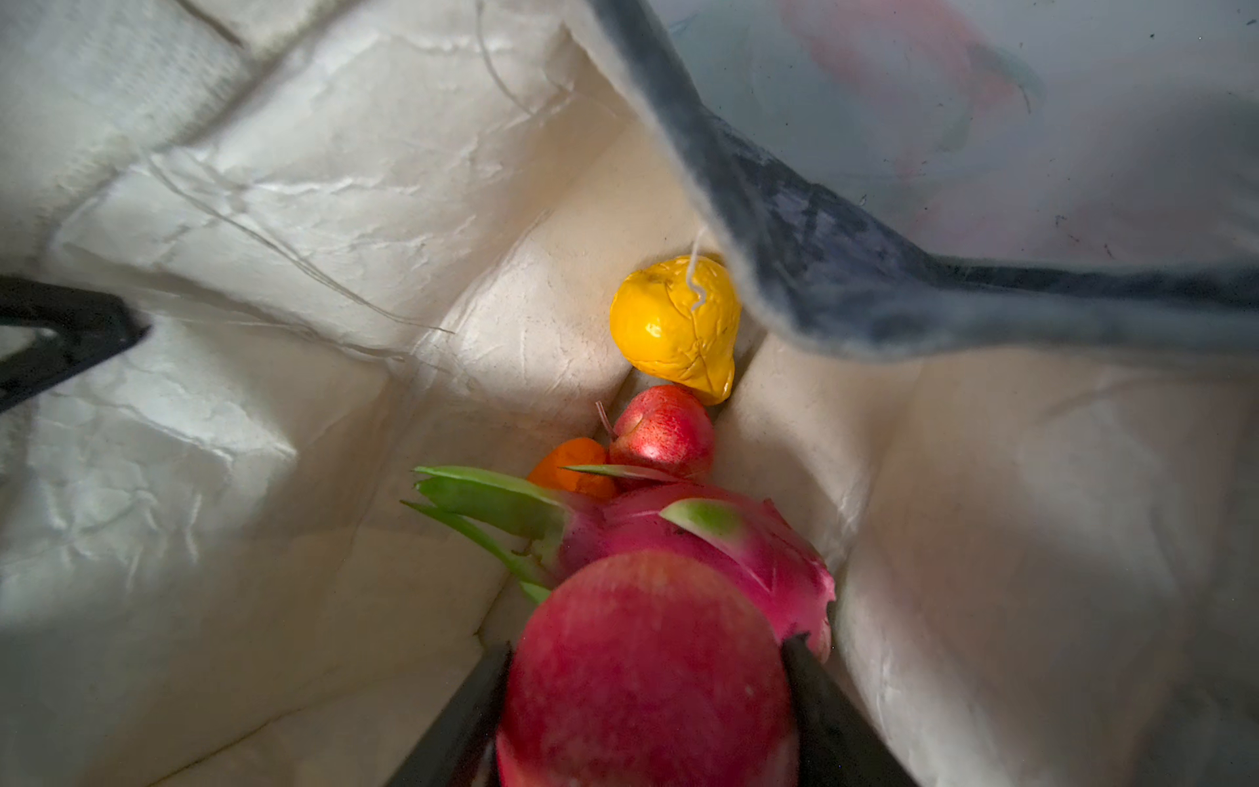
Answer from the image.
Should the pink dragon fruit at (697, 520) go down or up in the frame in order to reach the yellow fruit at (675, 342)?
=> Up
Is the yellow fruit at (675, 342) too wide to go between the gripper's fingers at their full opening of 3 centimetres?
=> Yep
